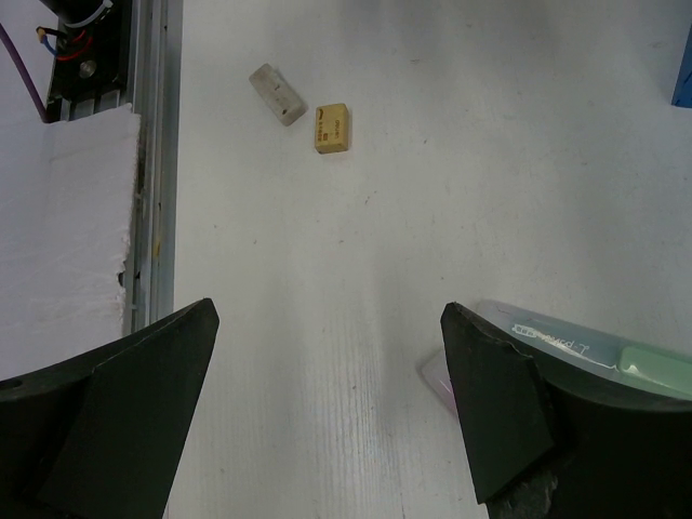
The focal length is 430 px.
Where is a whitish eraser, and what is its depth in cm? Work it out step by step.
Pixel: (270, 85)
Opposite edges: (266, 102), (287, 86)
Apparent size = sqrt((287 - 266)**2 + (102 - 86)**2) = 26 px
True size ~ 2.1 cm
Depth = focal length * true size / apparent size = 430 * 2.1 / 26 = 34.7 cm
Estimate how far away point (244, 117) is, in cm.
34.1
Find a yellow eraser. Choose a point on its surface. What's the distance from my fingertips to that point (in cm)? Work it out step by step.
Where the fingertips would meet: pixel (328, 313), depth ~ 14.9 cm
Yellow eraser: pixel (332, 116), depth ~ 30.2 cm
Forward = object depth - fingertip depth = 30.2 - 14.9 = 15.3 cm
Right of the fingertips ~ -0.4 cm
Down from the fingertips ~ -12.3 cm
Total distance = sqrt(forward**2 + right**2 + down**2) = sqrt(15.3**2 + (-0.4)**2 + (-12.3)**2) = 19.6 cm
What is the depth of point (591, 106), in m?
0.262
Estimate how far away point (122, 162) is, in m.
0.367
